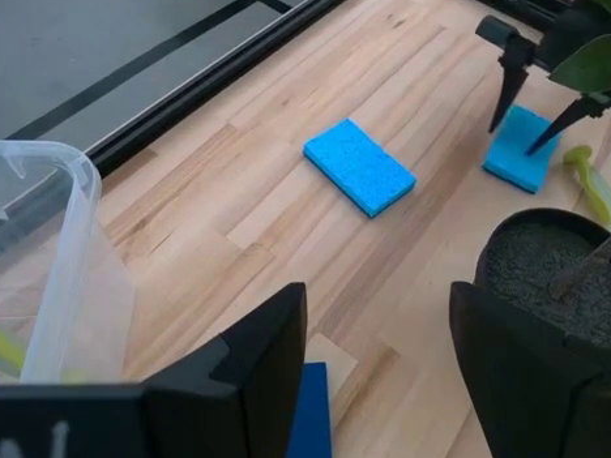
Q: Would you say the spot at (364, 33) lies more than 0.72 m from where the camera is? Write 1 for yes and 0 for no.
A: 0
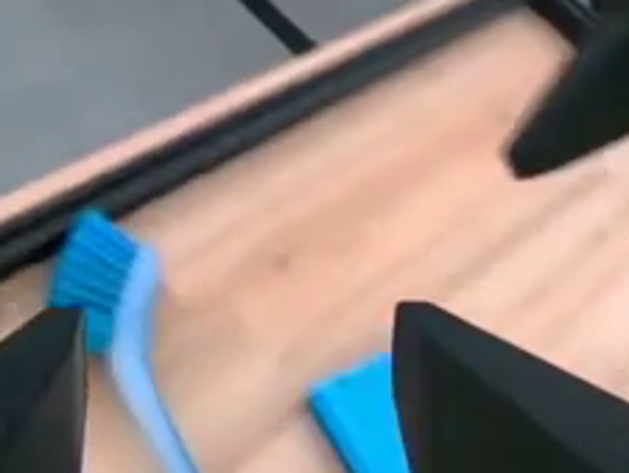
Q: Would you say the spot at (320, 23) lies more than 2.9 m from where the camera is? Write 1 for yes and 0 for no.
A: 0
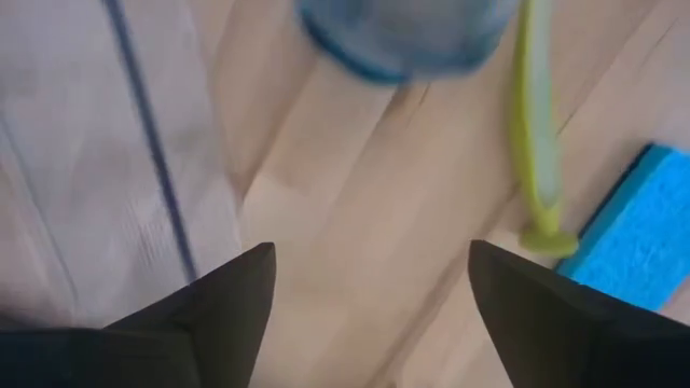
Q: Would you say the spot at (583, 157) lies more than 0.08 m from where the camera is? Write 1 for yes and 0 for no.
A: 1
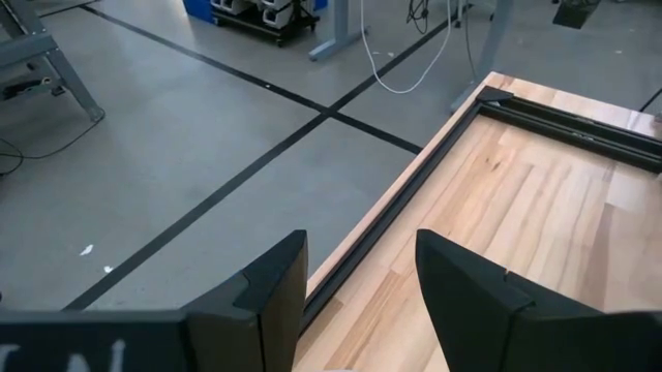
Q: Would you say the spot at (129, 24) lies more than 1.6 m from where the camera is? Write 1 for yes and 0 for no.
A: 1
